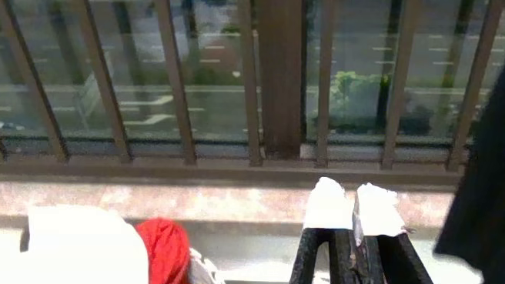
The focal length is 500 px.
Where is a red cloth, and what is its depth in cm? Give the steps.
Position in the image: (163, 233)
Edges: (149, 272), (189, 264)
Size in pixels = √((189 − 149)² + (272 − 264)²) = 41 px
Real size ≈ 6.2 cm
Distance = focal length × real size ÷ size in pixels = 500 × 6.2 ÷ 41 = 75.6 cm
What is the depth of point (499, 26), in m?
0.790
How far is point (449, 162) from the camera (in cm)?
95.9
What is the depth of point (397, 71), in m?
0.836
